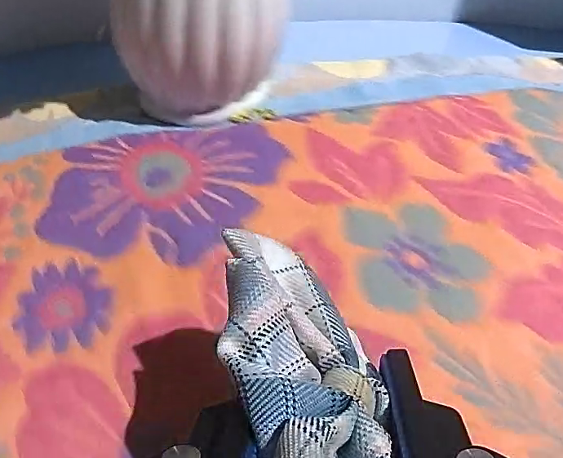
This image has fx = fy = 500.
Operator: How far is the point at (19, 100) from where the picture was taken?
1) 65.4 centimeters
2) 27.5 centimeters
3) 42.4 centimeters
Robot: 2) 27.5 centimeters
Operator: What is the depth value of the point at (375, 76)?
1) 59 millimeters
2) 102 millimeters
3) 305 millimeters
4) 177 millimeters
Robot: 3) 305 millimeters
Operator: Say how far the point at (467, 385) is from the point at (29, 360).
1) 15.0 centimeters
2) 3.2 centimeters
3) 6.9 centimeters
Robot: 1) 15.0 centimeters
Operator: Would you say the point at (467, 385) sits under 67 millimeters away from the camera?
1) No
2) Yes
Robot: 1) No
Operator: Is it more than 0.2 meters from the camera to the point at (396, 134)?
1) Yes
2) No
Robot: 1) Yes
